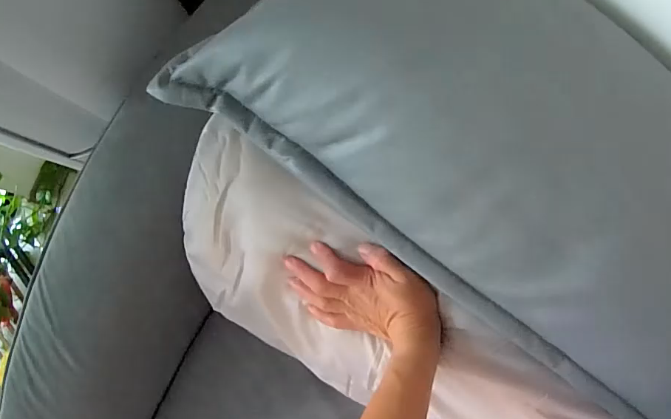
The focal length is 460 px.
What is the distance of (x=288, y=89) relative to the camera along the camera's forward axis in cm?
30.3

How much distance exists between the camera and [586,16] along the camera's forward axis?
0.279 meters

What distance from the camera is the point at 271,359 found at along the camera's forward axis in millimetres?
756

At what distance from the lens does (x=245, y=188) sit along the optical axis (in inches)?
17.98

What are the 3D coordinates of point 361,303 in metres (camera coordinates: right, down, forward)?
(0.024, 0.090, 0.437)

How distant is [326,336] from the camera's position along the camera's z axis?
48.7 cm

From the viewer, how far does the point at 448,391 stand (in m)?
0.431

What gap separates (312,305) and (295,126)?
0.219 m

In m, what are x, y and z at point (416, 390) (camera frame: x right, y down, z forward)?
(0.064, 0.154, 0.364)

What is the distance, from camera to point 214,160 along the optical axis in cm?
46.7

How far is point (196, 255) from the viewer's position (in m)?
0.544

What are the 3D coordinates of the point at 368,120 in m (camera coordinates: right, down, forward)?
(0.019, -0.056, 0.283)

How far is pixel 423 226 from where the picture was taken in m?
0.294
